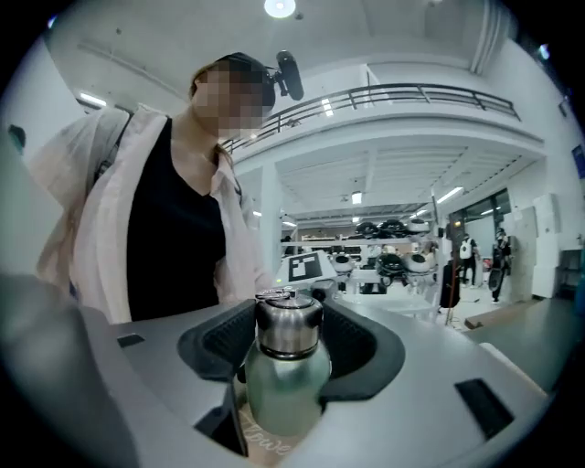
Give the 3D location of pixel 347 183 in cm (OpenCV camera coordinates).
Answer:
(141.8, -118.1, 312.4)

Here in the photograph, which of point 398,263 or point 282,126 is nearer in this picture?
point 398,263

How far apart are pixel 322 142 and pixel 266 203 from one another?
1.166 m

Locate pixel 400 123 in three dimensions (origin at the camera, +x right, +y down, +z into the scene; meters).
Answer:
(1.416, -1.375, 1.199)

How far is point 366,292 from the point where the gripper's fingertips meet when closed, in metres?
2.894

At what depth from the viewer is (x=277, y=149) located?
1983 mm

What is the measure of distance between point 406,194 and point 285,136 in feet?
12.488

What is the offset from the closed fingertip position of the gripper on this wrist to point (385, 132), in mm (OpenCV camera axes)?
(1207, -1304, 1196)

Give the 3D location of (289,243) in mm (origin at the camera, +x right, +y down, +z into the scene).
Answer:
(-6, 161, 1830)

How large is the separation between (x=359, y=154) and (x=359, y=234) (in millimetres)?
1505

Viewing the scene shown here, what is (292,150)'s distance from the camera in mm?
1862

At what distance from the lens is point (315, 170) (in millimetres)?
2648

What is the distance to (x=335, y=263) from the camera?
1680mm

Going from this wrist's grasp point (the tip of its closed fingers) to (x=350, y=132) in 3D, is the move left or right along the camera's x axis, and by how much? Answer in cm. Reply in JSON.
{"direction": "right", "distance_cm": 80.6}

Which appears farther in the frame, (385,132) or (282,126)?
(282,126)

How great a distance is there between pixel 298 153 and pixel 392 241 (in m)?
1.674

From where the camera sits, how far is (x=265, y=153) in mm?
2086

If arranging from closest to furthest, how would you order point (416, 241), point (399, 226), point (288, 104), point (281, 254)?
point (416, 241) → point (399, 226) → point (281, 254) → point (288, 104)

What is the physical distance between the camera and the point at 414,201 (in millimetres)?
1279

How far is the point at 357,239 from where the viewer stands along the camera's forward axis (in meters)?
1.555

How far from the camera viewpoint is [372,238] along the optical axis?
1.438 metres

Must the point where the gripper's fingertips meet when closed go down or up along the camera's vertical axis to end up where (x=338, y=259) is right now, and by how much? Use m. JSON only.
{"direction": "down", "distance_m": 0.307}

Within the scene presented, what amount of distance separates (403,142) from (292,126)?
6.031 feet

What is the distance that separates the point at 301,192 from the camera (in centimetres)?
374.8

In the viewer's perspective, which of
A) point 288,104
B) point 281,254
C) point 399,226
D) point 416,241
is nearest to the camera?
point 416,241

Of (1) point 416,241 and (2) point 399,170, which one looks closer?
(1) point 416,241

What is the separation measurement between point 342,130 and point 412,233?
1.582m
